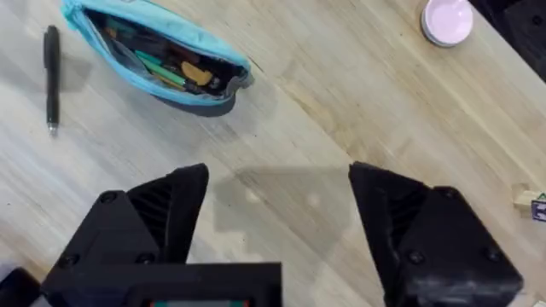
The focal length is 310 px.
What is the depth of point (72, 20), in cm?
34.3
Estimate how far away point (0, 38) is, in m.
0.409
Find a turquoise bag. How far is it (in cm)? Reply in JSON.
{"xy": [142, 13], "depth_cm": 35.9}
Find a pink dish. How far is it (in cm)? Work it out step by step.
Position in the image: (446, 18)
Opposite edges: (421, 23), (473, 23)
Size in pixels = 473 - 421 = 52 px
True size: about 7.9 cm
Depth = focal length * true size / size in pixels = 310 * 7.9 / 52 = 47.1 cm
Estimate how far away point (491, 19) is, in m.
1.418
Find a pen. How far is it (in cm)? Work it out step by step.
Position in the image: (52, 42)
Opposite edges: (52, 26), (52, 134)
Size in pixels = 134 - 26 = 108 px
True size: about 14.3 cm
Depth = focal length * true size / size in pixels = 310 * 14.3 / 108 = 41.0 cm
